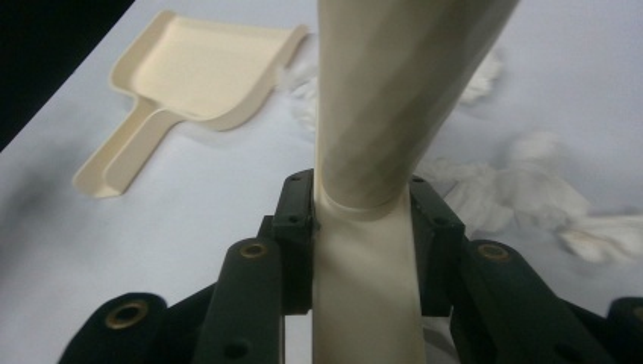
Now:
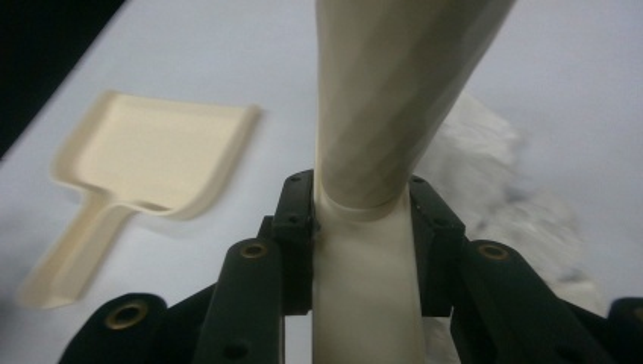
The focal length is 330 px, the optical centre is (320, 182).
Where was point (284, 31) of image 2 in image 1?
out of view
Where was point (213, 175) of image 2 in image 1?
[253, 88]
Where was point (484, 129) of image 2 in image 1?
[548, 60]
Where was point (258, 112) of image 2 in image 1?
[305, 34]
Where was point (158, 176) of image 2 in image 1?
[203, 91]
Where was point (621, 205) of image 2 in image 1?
out of view
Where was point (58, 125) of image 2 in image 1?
[120, 43]
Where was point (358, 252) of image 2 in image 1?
moved
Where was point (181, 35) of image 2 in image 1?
out of view
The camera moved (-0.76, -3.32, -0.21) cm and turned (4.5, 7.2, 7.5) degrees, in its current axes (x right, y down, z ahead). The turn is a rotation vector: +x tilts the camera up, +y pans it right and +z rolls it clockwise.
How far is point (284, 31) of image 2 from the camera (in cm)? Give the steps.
Match in image 1: out of view, so can't triangulate
Depth ≈ 29.2 cm
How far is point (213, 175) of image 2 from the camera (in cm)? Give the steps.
Match in image 1: (253, 88)
Lens distortion: small
Without the rotation = (253, 88) rotated by (-4.5, -7.2, -7.5) degrees = (200, 125)
Shift in y = 125 − 175 = -50 px
Pixels from centre = 125 − 182 = -57 px
Depth = (focal length × move down − pixels from centre × move ahead) / shift = (330 × (-3.32) − (-57) × (-0.21)) / (-50) = (-1095.6 − 11.97) / (-50) = -1107.57 / (-50) = 22.2 cm
